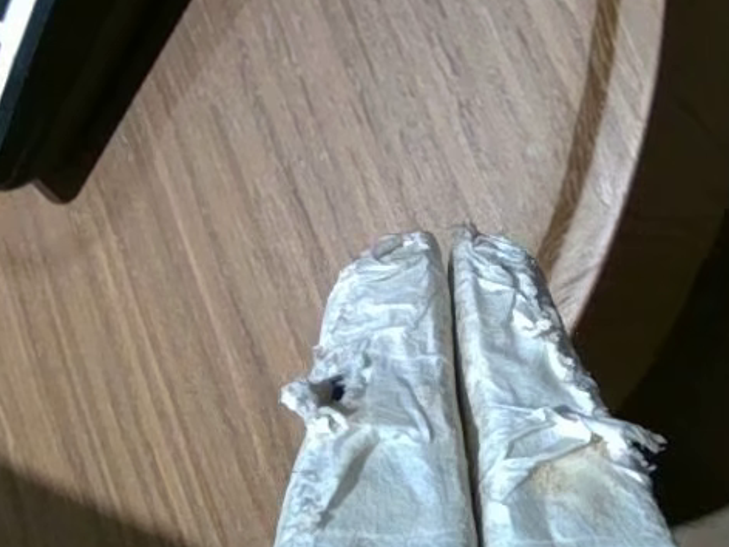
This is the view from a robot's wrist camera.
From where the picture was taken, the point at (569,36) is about 0.238 meters away.
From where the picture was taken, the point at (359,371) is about 0.097 meters away.
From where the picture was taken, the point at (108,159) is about 0.300 meters away.
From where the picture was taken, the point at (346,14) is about 0.265 meters away.
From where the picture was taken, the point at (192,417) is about 0.286 meters away.
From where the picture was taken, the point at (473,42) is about 0.249 meters away.
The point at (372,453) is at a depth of 0.087 meters.
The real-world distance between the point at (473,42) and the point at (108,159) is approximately 0.118 meters.
